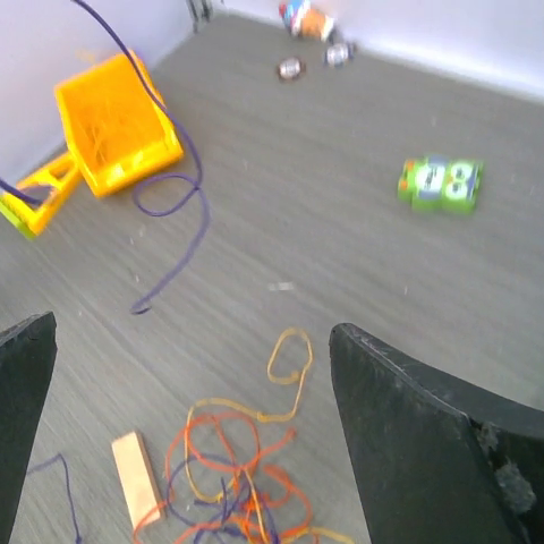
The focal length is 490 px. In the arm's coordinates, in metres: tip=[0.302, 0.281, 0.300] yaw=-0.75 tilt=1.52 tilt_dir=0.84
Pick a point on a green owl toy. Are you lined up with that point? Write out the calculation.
Green owl toy: at (439, 184)
Spot straight below the gripper: (308, 510)
Gap right in the image ≈ 0.161 m
Gap up in the image ≈ 0.270 m
Image right, in the arm's axes = (cos(yaw), sin(yaw)) = (cos(-0.75), sin(-0.75)) = (0.732, -0.682)
Image up, in the arm's axes = (-sin(yaw), cos(yaw)) = (0.682, 0.732)
Move = gap right × image right + gap up × image up = 0.161 × (0.732, -0.682) + 0.270 × (0.682, 0.732) = (0.302, 0.088) m
Goal = tip + move = (0.302, 0.281) + (0.302, 0.088) = (0.604, 0.369) m
Distance to move = √(0.302² + 0.088²) = 0.315 m
Lined up (within 0.02 m)? 0.315 ≥ 0.02, so no
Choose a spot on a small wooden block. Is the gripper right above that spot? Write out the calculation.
Small wooden block: at (135, 473)
Spot straight below the gripper: (308, 510)
Gap right in the image ≈ -0.138 m
Gap up in the image ≈ 0.032 m
Image right, in the arm's axes = (cos(yaw), sin(yaw)) = (cos(-0.75), sin(-0.75)) = (0.732, -0.682)
Image up, in the arm's axes = (-sin(yaw), cos(yaw)) = (0.682, 0.732)
Move = gap right × image right + gap up × image up = -0.138 × (0.732, -0.682) + 0.032 × (0.682, 0.732) = (-0.079, 0.118) m
Goal = tip + move = (0.302, 0.281) + (-0.079, 0.118) = (0.223, 0.399) m
Distance to move = √((-0.079)² + 0.118²) = 0.142 m
Lined up (within 0.02 m)? 0.142 ≥ 0.02, so no
